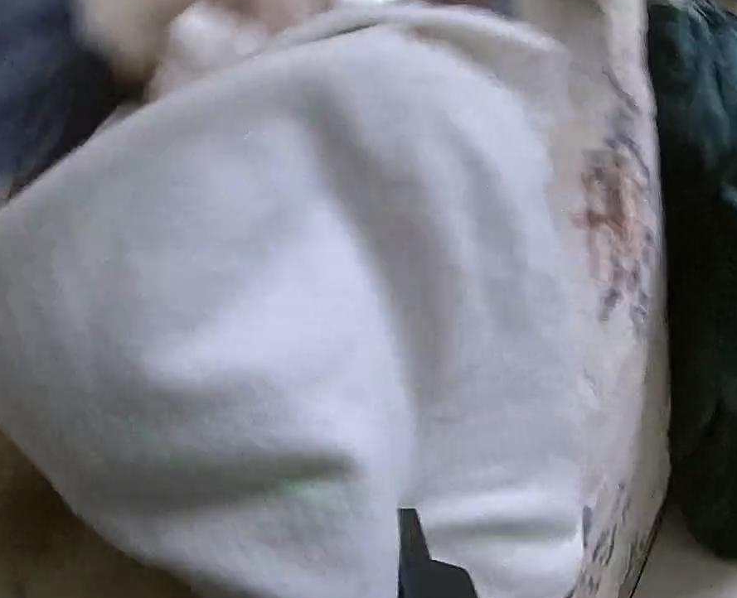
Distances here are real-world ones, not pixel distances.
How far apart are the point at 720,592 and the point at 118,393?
1121mm

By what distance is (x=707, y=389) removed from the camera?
0.572 metres

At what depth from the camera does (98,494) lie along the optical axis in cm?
6.6

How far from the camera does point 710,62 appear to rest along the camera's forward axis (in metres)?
0.501

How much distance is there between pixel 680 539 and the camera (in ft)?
2.743

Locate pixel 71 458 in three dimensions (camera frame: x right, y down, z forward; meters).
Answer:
(-0.044, 0.022, 0.064)

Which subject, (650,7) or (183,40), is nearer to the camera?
(183,40)

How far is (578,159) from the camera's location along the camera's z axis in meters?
0.310

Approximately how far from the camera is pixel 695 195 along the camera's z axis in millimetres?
471

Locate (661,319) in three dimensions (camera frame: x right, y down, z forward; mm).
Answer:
(341, 11, 528)

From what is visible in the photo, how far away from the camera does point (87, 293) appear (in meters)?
0.062

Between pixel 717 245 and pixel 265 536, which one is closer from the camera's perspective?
pixel 265 536

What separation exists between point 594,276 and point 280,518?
311mm

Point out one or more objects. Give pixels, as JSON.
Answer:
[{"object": "folded white garment", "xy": [261, 291]}]

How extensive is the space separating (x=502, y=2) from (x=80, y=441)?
276mm

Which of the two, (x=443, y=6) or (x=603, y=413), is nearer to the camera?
(x=443, y=6)

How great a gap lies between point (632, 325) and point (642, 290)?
4.8cm

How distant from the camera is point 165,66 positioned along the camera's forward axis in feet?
0.340
